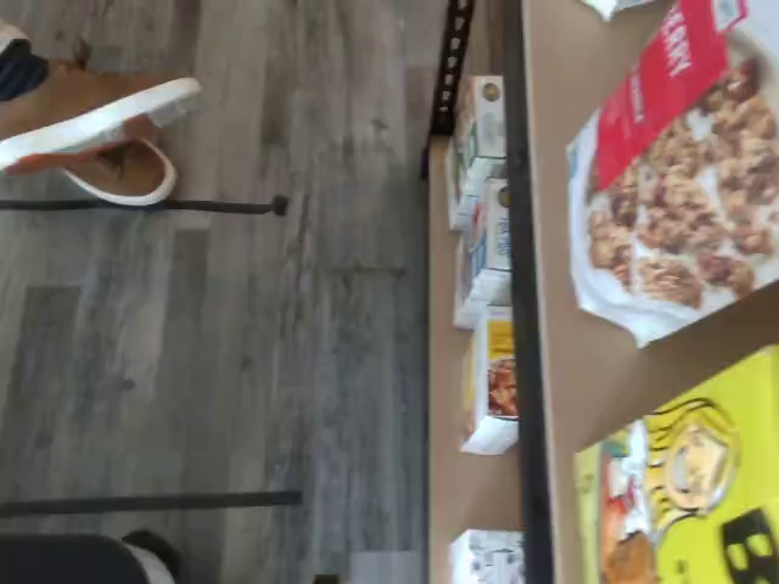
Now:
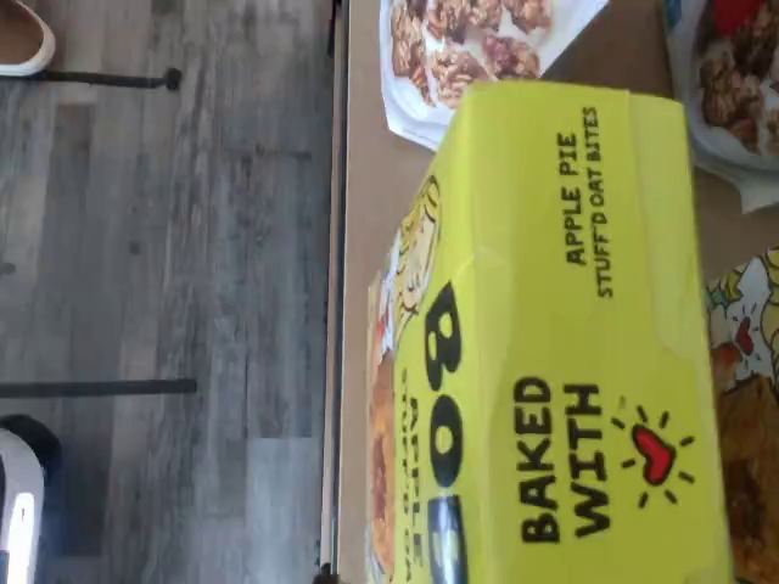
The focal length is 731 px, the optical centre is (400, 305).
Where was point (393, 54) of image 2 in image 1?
[592, 249]
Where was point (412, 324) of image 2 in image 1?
[691, 523]
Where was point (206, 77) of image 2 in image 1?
[309, 203]
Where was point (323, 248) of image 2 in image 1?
[420, 361]
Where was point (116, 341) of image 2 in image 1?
[227, 453]
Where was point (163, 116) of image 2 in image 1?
[271, 239]
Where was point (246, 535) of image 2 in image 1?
out of view
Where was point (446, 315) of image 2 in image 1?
[759, 536]
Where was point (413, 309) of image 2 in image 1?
[692, 511]
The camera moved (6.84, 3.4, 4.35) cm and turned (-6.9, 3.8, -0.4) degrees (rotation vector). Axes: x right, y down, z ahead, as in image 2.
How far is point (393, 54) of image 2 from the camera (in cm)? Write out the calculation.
Same point in image 1: (592, 249)
Lens distortion: small
With the camera's turn undone = (592, 249) rotated by (6.9, -3.8, 0.4) degrees = (544, 162)
Disparity in x = 544 − 393 = 151 px
Pixels from centre = 544 − 400 = 144 px
Depth = (focal length × move right − pixels from centre × move ahead) ÷ disparity = (731 × 6.84 − 144 × 4.35) ÷ 151 = (5000.04 − 626.4) ÷ 151 = 4373.64 ÷ 151 = 29.0 cm
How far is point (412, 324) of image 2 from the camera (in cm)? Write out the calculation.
Same point in image 1: (691, 523)
Lens distortion: small
With the camera's turn undone = (691, 523) rotated by (6.9, -3.8, 0.4) degrees = (628, 428)
Disparity in x = 628 − 412 = 216 px
Pixels from centre = 628 − 400 = 228 px
Depth = (focal length × move right − pixels from centre × move ahead) ÷ disparity = (731 × 6.84 − 228 × 4.35) ÷ 216 = (5000.04 − 991.8) ÷ 216 = 4008.24 ÷ 216 = 18.6 cm
